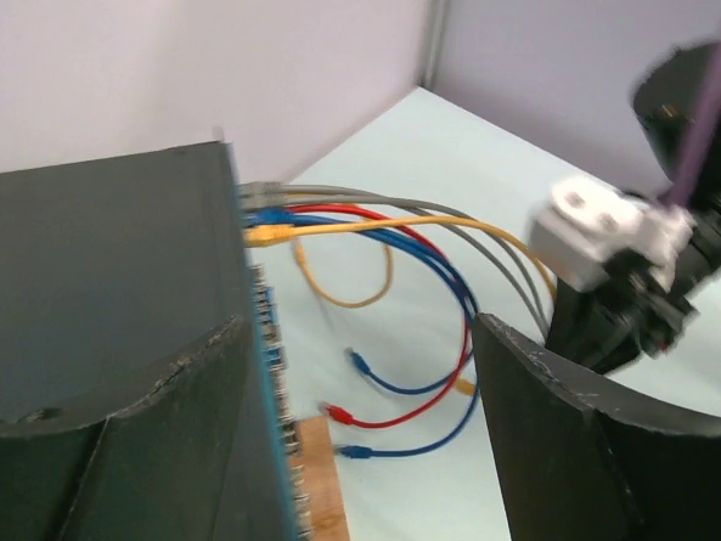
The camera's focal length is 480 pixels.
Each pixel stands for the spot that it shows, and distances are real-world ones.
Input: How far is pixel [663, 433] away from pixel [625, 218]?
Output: approximately 19.4 cm
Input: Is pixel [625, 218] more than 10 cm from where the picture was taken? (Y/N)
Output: Y
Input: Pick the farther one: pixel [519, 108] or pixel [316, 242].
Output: pixel [519, 108]
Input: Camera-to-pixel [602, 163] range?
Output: approximately 81.5 cm
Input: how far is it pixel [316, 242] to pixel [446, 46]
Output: approximately 47.2 cm
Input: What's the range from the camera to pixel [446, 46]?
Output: approximately 87.4 cm
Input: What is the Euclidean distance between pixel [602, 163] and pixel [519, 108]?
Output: approximately 17.4 cm
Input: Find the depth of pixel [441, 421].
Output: approximately 54.6 cm
